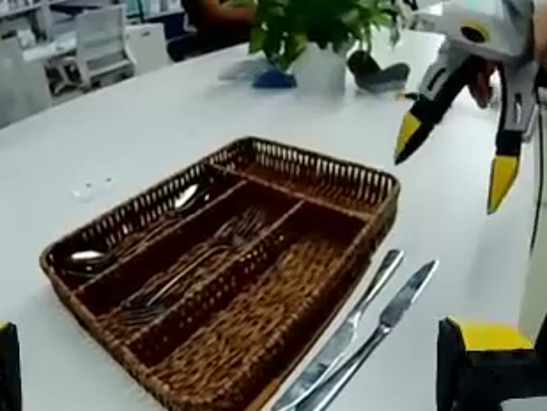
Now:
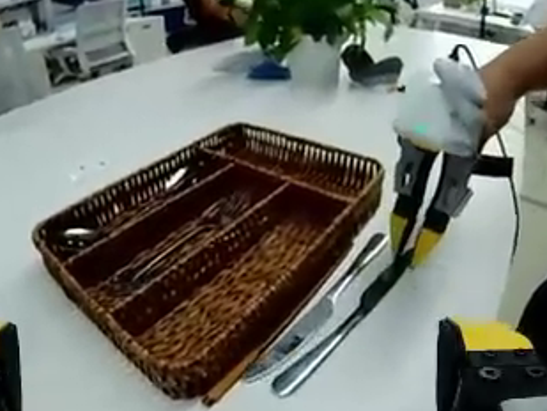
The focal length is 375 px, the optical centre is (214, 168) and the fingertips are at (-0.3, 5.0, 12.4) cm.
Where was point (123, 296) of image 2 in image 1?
[137, 325]
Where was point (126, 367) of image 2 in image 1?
[143, 399]
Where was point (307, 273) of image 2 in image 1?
[327, 297]
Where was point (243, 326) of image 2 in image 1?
[266, 357]
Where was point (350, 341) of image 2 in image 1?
[371, 363]
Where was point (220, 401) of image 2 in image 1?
out of view
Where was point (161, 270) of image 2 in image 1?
[176, 296]
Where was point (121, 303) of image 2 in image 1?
[137, 334]
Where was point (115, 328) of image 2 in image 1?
[132, 361]
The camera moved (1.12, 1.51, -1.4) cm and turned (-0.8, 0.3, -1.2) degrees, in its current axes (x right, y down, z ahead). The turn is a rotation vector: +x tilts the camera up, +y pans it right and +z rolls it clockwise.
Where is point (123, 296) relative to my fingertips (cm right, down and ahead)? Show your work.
Match in image 1: (137, 325)
Lens distortion: too large to triangulate
Depth by eye ≈ 33.6 cm
Right of the camera ≈ -8.8 cm
Down from the camera ≈ 12.2 cm
From the fingertips = (right, down, depth) − fingertips = (-8.8, 12.2, 33.6) − (-0.3, 5.0, 12.4) = (-8.5, 7.2, 21.2) cm
Between the fingers? no
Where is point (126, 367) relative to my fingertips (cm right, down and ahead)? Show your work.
Match in image 1: (143, 399)
Lens distortion: too large to triangulate
Depth by eye ≈ 27.3 cm
Right of the camera ≈ -7.3 cm
Down from the camera ≈ 16.4 cm
From the fingertips = (right, down, depth) − fingertips = (-7.3, 16.4, 27.3) − (-0.3, 5.0, 12.4) = (-7.0, 11.4, 14.9) cm
Between the fingers? no
